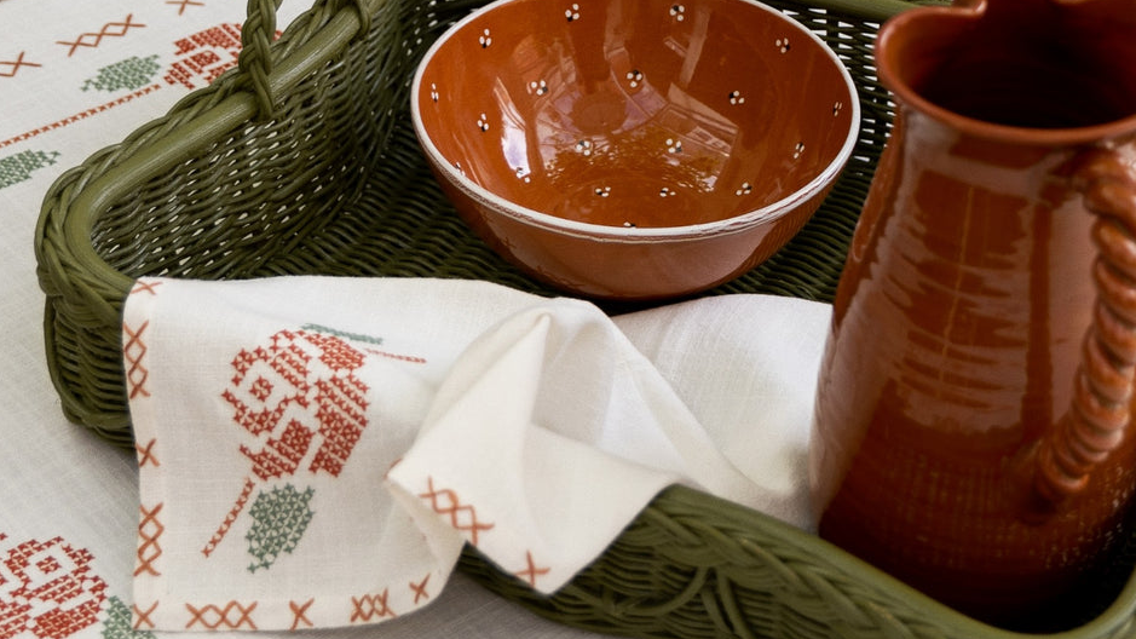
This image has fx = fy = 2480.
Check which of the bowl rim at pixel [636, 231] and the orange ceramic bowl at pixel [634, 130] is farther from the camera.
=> The orange ceramic bowl.
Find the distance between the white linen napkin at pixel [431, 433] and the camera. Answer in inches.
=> 40.8 in.
